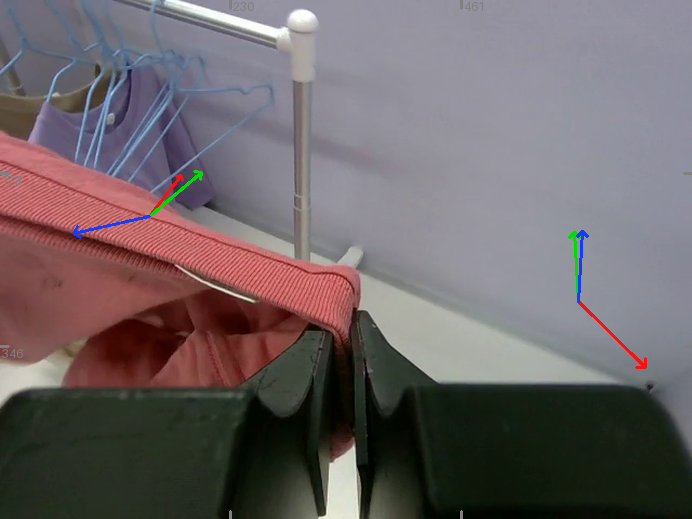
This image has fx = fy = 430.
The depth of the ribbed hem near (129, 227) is 14 centimeters.
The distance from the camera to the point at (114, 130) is 61 centimeters.
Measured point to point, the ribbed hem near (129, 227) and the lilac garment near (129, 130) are 59 centimeters apart.
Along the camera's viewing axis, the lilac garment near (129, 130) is 64 centimeters out.
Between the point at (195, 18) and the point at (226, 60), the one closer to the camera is the point at (195, 18).
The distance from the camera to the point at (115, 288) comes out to 19 centimeters.
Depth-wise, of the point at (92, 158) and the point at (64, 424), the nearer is the point at (64, 424).
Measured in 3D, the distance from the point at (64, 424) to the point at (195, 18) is 49 centimeters.
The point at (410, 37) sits 55 centimeters from the camera.
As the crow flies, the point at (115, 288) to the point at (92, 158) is 46 centimeters.
